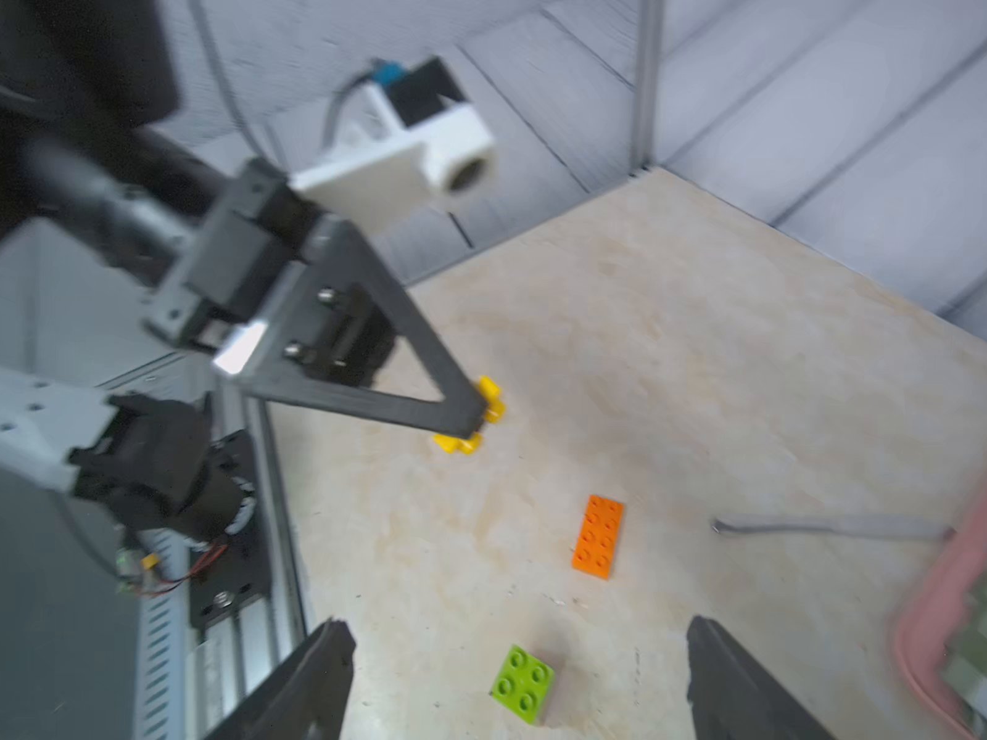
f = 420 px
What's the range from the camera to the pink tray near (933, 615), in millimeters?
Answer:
296 mm
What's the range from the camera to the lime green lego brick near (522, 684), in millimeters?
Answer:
264 mm
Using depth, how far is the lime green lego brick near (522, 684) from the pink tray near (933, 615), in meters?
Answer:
0.298 m
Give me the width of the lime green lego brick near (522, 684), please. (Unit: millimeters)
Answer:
32 mm
